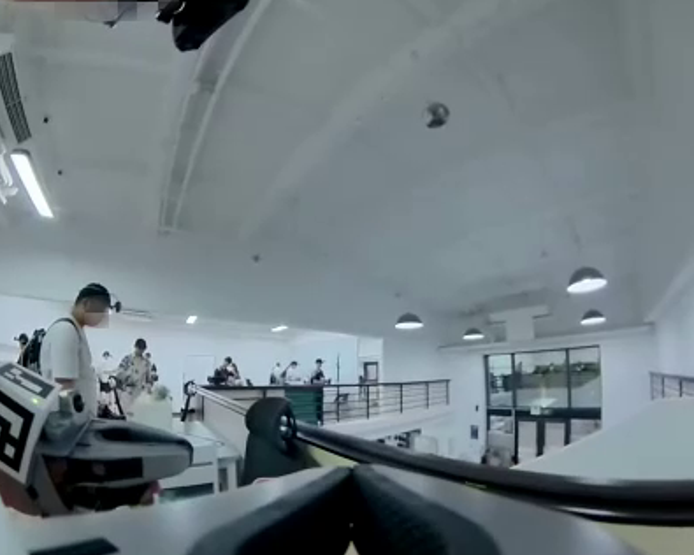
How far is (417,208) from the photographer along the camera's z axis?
391.5 centimetres

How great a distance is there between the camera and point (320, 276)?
5.37 meters

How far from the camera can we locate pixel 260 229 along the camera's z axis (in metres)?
4.51

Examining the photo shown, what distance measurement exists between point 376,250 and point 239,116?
128.81 inches

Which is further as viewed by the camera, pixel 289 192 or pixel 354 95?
pixel 289 192

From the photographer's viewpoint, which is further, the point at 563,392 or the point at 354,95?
the point at 563,392

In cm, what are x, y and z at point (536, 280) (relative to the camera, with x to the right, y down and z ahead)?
(429.0, -8.9, 529.3)

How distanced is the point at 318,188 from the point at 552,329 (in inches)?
244.02

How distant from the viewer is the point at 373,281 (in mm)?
5973

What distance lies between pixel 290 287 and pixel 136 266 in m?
2.78

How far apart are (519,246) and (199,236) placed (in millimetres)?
5658

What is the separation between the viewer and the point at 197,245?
4.30 metres

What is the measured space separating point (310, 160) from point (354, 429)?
16.935 ft

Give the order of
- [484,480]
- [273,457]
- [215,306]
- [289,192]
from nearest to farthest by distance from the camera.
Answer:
[484,480] → [273,457] → [289,192] → [215,306]

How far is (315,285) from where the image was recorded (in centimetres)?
534.5

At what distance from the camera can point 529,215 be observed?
3641 mm

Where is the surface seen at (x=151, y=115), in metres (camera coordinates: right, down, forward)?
(-1.828, -1.628, 2.102)

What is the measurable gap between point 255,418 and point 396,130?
294.0cm

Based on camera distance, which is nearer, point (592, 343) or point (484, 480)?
point (484, 480)

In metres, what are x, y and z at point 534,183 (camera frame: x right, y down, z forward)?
(2.457, -1.344, 3.090)

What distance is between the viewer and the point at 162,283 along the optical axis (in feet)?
13.30

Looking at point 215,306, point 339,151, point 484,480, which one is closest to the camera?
point 484,480

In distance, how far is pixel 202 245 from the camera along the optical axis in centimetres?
434.0
